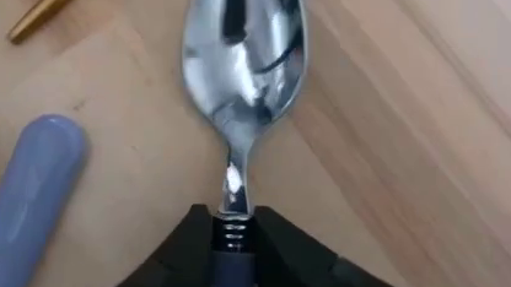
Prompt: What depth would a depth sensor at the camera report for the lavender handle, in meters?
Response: 0.104

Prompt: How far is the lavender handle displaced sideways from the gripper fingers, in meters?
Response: left 0.057

